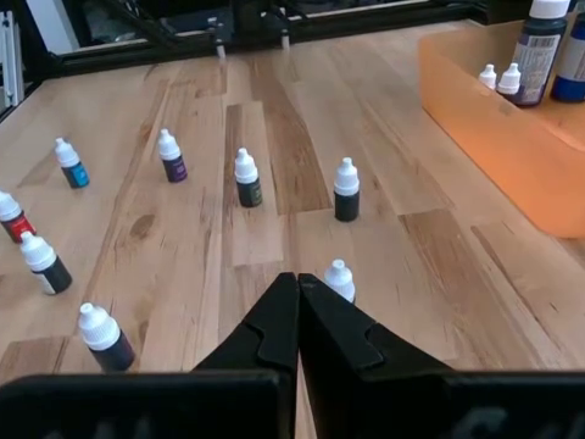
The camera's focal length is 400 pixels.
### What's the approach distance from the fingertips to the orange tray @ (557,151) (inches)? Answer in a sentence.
The fingertips would draw even with the orange tray @ (557,151) after a forward move of 5.5 in.

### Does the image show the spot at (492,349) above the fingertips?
No.

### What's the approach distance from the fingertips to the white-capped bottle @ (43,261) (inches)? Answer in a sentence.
The fingertips would draw even with the white-capped bottle @ (43,261) after a forward move of 5.4 in.

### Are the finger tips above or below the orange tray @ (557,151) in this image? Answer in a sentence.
In the image, the finger tips are below the orange tray @ (557,151).

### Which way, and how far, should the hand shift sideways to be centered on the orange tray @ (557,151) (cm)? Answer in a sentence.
To line the gripper up with the orange tray @ (557,151), it needs to move 16.9 cm to the right.

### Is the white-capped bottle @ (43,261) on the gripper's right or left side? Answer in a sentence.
The side of the gripper that the white-capped bottle @ (43,261) is on is the left.

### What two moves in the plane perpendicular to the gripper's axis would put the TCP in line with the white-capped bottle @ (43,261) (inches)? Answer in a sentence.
The in-plane displacement from the gripper axis to the white-capped bottle @ (43,261) amounts to 5.9 in to the left and 2.4 in down.

